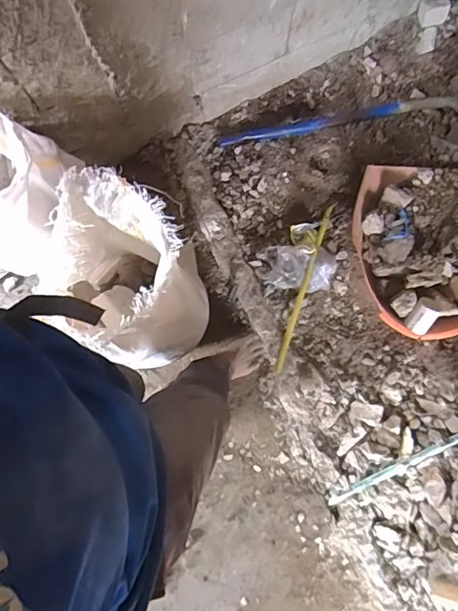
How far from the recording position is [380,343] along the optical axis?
1.253 m

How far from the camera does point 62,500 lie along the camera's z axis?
0.865 feet

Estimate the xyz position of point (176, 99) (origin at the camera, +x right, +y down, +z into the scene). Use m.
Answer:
(-0.127, -0.495, 1.120)

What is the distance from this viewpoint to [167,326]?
3.168 feet

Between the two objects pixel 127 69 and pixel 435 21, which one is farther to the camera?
pixel 435 21

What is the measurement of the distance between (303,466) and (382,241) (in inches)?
23.72

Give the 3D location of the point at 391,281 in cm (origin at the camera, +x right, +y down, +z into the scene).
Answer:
(40.9, -6.0, 118.2)

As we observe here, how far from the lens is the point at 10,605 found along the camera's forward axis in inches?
8.67

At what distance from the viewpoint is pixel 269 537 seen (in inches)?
47.45

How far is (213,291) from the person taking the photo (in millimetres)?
1282

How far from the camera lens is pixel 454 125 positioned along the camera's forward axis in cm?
120.7

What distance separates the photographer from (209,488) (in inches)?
48.57

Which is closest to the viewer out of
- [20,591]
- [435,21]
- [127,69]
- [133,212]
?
[20,591]

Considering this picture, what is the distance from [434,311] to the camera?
110.5cm

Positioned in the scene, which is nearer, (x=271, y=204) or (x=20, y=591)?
(x=20, y=591)

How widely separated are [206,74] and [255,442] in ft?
2.981

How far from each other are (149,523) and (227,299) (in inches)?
35.31

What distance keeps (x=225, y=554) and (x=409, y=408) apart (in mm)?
588

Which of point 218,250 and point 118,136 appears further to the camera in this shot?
point 218,250

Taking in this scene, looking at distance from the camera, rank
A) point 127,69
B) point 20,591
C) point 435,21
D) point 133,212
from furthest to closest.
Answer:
1. point 435,21
2. point 127,69
3. point 133,212
4. point 20,591

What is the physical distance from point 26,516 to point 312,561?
1.127 meters

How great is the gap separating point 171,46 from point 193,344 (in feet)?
2.094

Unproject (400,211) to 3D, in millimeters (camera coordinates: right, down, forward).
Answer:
(417, -229, 1130)
